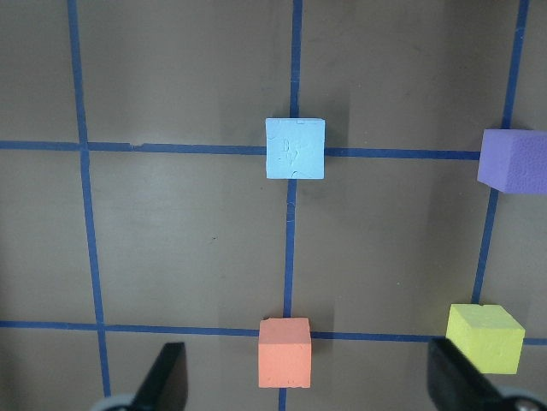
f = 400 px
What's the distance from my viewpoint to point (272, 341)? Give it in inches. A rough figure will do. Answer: 18
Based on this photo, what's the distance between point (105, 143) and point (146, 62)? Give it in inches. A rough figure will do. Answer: 4
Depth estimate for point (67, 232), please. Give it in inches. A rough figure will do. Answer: 19
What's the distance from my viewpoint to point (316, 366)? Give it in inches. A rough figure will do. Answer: 21
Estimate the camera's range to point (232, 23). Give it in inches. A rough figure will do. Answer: 17
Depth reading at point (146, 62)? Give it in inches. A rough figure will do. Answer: 17
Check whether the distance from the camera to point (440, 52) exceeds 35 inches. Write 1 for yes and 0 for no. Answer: 0
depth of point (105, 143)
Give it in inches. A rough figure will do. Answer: 18
